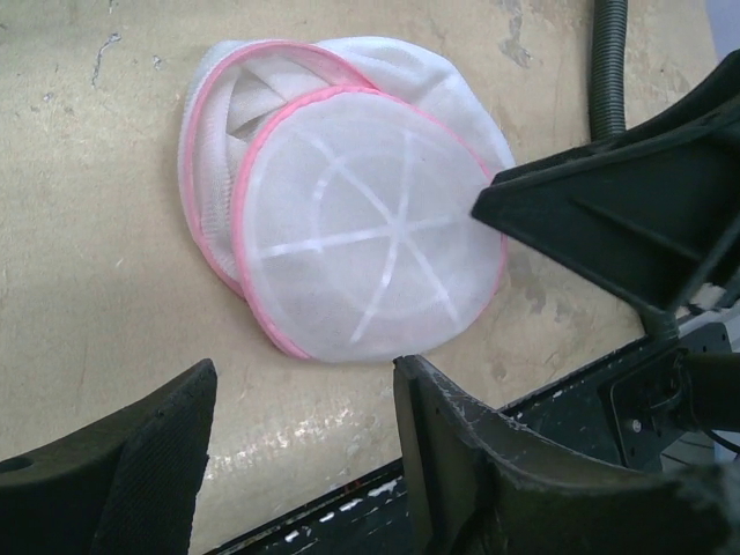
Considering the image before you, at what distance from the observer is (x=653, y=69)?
50.0 cm

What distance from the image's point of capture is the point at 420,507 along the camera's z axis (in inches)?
5.06

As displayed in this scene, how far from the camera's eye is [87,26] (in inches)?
8.54

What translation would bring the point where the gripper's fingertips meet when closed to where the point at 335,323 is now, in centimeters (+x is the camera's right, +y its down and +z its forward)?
(0.0, -0.4, 9.5)

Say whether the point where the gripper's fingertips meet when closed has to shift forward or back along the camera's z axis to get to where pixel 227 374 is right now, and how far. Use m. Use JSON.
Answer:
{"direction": "forward", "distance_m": 0.088}

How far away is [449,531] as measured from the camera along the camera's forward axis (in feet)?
0.344

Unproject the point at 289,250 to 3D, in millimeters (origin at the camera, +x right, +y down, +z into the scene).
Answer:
(-37, -12, 228)

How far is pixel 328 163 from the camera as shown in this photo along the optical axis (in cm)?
23.8

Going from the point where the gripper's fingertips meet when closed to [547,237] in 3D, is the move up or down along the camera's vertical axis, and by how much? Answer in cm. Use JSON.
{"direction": "up", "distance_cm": 4.2}

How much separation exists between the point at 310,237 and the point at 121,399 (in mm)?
110

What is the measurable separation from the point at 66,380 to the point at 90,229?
0.065m

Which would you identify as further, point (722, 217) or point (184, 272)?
point (184, 272)

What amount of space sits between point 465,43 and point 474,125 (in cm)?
9.6

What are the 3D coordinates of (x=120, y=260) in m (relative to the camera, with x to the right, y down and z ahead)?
(-0.111, -0.008, 0.214)

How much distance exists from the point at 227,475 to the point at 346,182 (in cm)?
15.2

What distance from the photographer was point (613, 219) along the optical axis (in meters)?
0.184

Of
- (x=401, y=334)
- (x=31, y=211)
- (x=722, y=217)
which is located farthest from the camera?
(x=401, y=334)

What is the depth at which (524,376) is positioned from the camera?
351 mm

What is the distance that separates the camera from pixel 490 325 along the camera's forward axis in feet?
1.109

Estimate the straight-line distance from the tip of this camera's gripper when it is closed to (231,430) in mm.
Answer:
110

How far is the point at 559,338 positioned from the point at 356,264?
204 millimetres

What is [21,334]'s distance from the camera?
0.190 metres

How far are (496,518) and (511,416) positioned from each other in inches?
10.94

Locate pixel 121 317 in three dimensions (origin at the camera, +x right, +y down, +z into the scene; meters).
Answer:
(-0.110, 0.018, 0.212)

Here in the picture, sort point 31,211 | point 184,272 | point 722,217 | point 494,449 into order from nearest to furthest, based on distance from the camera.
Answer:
1. point 494,449
2. point 722,217
3. point 31,211
4. point 184,272

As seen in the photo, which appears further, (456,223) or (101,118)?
(456,223)

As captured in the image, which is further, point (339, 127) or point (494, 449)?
point (339, 127)
